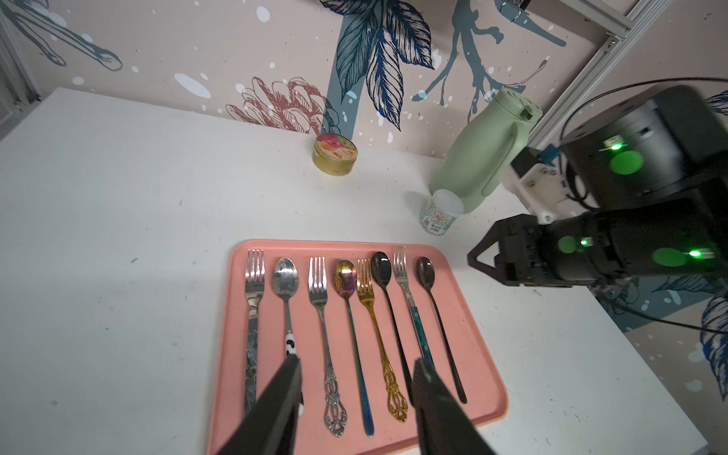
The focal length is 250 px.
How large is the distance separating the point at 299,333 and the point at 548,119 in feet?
2.903

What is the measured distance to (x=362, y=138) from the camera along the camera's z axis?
2.334 ft

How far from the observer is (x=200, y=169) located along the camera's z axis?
1.503ft

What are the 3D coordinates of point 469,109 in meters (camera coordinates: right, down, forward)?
(0.322, -0.308, 0.744)

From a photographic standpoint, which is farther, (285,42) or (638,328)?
(638,328)

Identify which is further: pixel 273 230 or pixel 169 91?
pixel 169 91

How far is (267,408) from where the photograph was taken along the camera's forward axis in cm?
7.0

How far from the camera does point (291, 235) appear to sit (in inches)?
17.04

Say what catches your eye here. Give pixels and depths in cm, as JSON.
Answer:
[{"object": "jar", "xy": [441, 212], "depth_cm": 51.1}]

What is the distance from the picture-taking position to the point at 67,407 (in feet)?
0.760

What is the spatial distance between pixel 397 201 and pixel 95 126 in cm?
57.5

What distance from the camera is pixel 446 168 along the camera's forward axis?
1.949ft

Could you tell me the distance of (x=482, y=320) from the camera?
453mm

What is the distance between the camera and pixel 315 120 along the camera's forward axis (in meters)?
0.646

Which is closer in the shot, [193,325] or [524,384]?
[193,325]

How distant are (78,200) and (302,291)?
0.330 m

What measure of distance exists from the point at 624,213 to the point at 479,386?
0.947ft

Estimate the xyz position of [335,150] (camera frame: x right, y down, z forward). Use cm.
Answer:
(-5.3, -14.6, 56.1)
